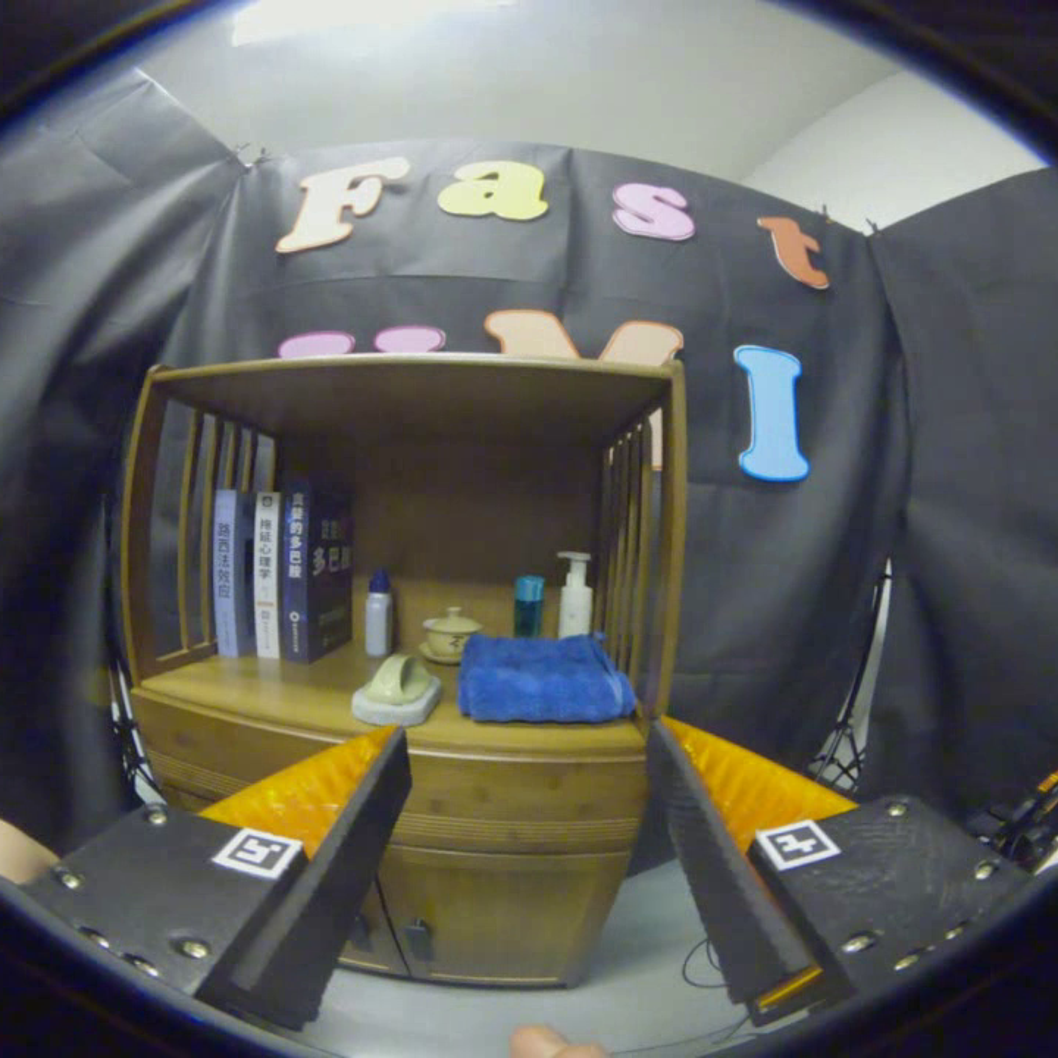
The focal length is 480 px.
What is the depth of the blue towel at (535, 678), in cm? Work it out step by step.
True size ~ 17.3 cm
Opposite edges: (460, 678), (626, 678)
Size in pixels = 626 - 460 = 166 px
Depth = focal length * true size / size in pixels = 480 * 17.3 / 166 = 50.0 cm
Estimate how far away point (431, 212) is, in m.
0.785
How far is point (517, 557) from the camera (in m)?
0.785
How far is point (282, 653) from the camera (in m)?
0.602
